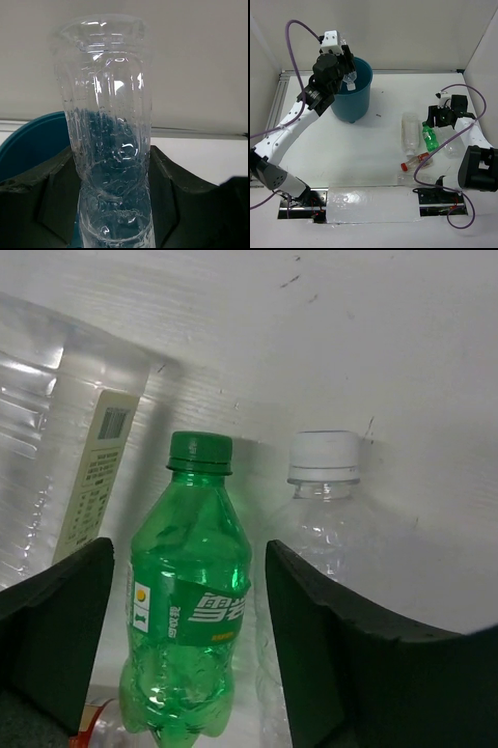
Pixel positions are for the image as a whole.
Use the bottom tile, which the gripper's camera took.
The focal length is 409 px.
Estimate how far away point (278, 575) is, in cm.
11.8
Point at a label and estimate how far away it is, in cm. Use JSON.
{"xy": [97, 476], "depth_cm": 19.7}
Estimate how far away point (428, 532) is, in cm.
21.5
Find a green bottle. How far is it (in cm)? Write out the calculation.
Position in the image: (189, 613)
Edge pixels: (128, 586), (247, 594)
Size in the image = √((247 − 128)² + (594 − 586)²) = 119 px
Actual size ≈ 5.7 cm
Distance from the camera = focal length × actual size / size in the image = 409 × 5.7 / 119 = 19.6 cm
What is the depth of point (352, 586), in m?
0.226
